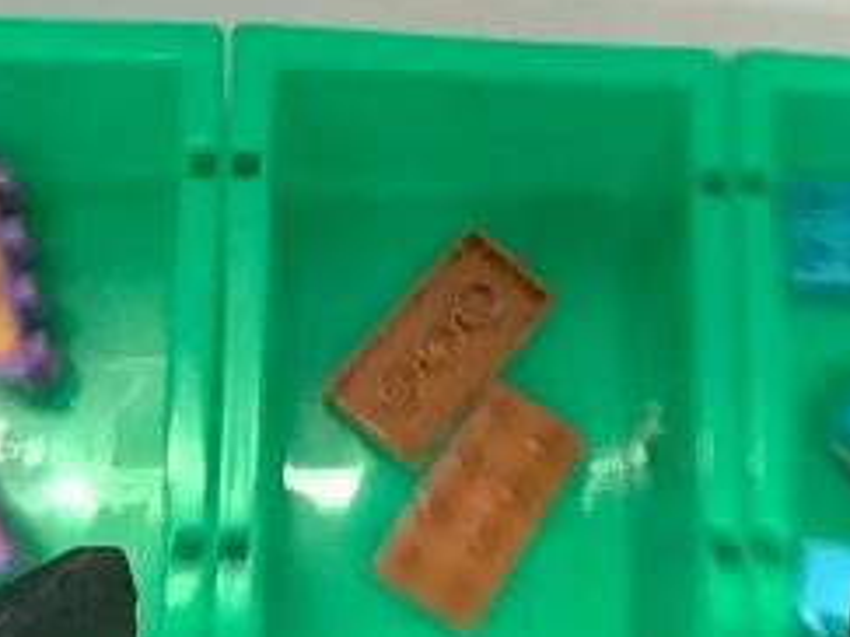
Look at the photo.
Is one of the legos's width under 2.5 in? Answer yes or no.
yes
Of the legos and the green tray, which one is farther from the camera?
legos
